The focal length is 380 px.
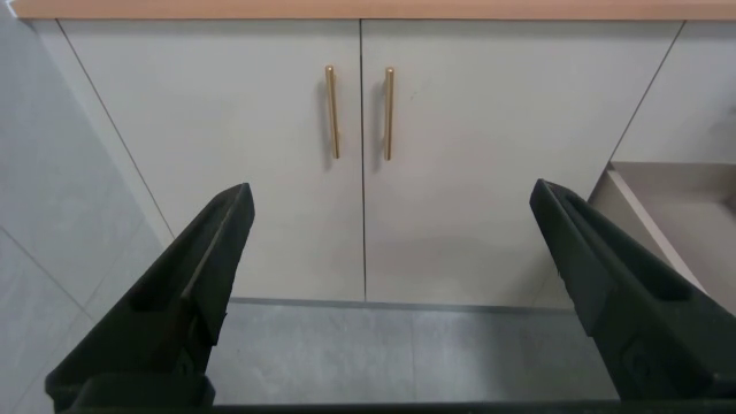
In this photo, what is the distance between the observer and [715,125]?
506mm

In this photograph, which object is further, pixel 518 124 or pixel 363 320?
pixel 363 320

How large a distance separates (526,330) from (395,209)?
1.830 ft

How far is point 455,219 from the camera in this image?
64.9 centimetres

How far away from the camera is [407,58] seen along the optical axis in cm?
46.1

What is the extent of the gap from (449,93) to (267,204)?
13.63 inches

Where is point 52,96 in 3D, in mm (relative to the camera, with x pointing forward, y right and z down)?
(501, -427, -155)

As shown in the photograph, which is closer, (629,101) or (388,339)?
(629,101)

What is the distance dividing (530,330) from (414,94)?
73.2 centimetres

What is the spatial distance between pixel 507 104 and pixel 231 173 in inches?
16.71

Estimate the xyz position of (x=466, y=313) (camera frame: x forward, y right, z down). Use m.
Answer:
(0.977, 0.254, 0.266)

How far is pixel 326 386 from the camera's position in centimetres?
85.5

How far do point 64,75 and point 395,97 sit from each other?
0.45 m

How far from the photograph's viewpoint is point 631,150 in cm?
53.8

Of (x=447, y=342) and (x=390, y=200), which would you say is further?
(x=447, y=342)

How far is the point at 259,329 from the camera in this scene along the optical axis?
3.091 ft

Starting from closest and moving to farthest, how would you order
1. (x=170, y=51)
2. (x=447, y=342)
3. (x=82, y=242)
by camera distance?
1. (x=170, y=51)
2. (x=82, y=242)
3. (x=447, y=342)

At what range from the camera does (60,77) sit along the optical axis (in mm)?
508

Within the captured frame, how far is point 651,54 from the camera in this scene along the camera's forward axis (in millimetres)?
444

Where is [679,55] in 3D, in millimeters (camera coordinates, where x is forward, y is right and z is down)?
(444, 369, -185)

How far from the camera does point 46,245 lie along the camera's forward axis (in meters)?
0.51

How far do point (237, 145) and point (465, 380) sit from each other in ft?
2.34

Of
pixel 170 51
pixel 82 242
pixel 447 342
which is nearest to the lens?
pixel 170 51
